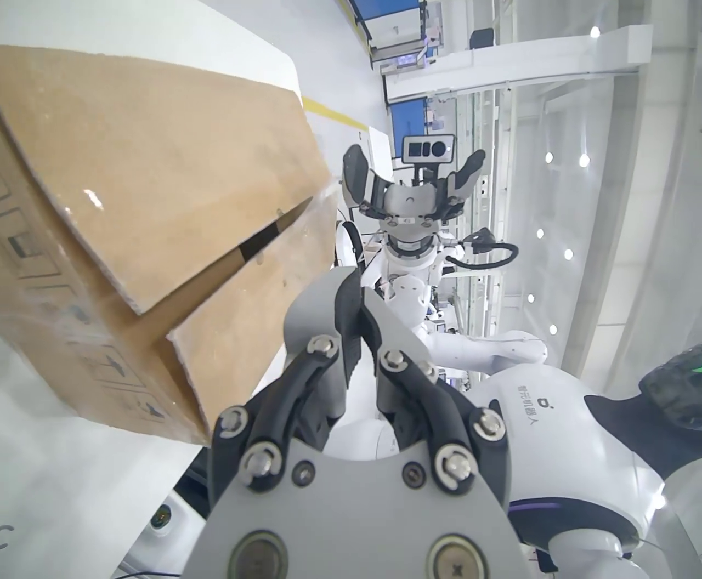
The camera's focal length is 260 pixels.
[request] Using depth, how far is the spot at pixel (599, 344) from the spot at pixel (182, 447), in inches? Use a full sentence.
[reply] Measured point to point, the spot at pixel (599, 344) and the spot at pixel (182, 447) are 266.9 in apart.
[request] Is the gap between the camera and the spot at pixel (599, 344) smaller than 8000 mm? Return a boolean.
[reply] true
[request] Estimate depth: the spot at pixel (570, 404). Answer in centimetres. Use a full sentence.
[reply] In this image, the depth of the spot at pixel (570, 404) is roughly 41.2 cm.
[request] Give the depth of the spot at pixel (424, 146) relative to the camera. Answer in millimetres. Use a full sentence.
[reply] Seen from the camera, the spot at pixel (424, 146) lies at a depth of 329 mm.
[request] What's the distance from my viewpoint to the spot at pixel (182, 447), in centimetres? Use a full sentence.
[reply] The distance between the lens and the spot at pixel (182, 447) is 33.0 cm.
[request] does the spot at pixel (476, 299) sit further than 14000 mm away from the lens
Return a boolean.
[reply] false
